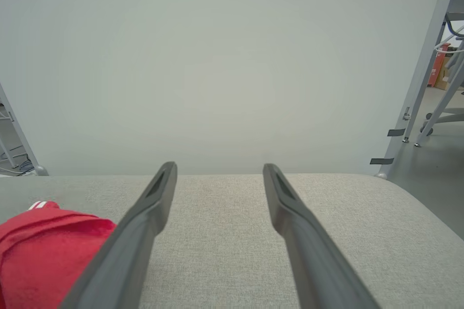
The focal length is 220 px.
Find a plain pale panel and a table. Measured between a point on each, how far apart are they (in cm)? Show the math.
Plain pale panel: pixel (212, 79), depth ≈ 57.4 cm
Table: pixel (217, 238), depth ≈ 31.6 cm
Gap in the image plane ≈ 31.4 cm
Depth gap = 57.4 - 31.6 = 25.8 cm
Straight-line distance = sqrt(gap in the image plane^2 + depth gap^2) = sqrt(31.4^2 + 25.8^2) = 40.6 cm
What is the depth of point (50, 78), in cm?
62.2
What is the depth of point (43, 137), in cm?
73.2
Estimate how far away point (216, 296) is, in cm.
24.5
